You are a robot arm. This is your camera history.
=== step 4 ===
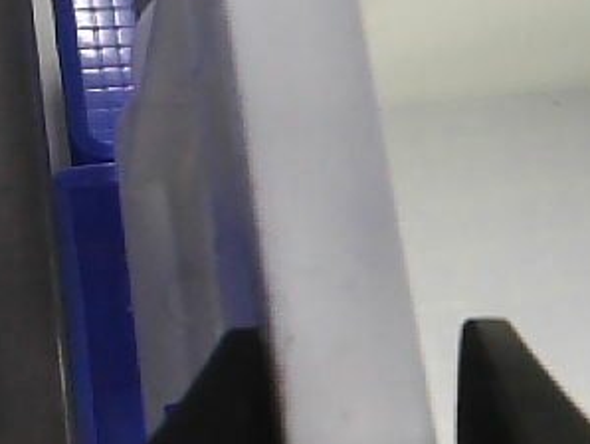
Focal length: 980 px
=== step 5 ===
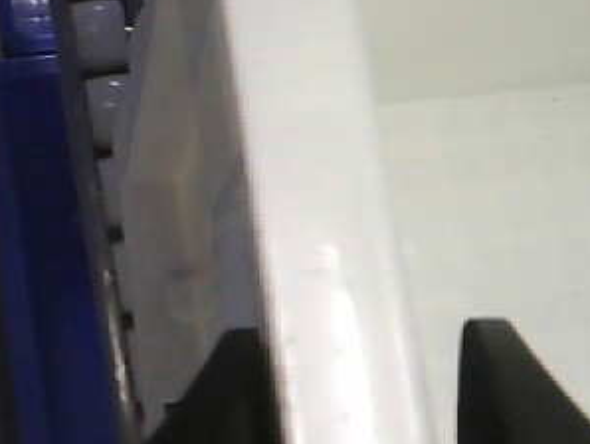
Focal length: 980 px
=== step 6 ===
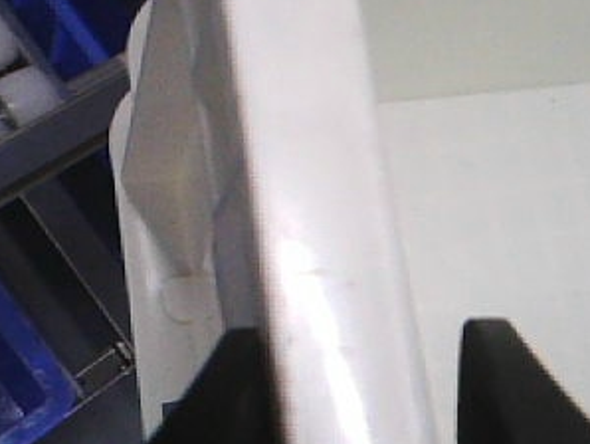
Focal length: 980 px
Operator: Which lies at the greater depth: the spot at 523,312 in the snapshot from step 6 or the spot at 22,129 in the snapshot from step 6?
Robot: spot at 22,129 in the snapshot from step 6
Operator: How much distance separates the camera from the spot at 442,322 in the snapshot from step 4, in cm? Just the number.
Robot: 32.3
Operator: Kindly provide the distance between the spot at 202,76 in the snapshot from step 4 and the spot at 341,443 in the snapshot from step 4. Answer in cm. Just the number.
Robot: 5.9
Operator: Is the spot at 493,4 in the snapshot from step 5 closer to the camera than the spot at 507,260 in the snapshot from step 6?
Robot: yes
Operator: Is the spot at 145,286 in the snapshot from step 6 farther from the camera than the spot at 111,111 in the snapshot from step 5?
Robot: no
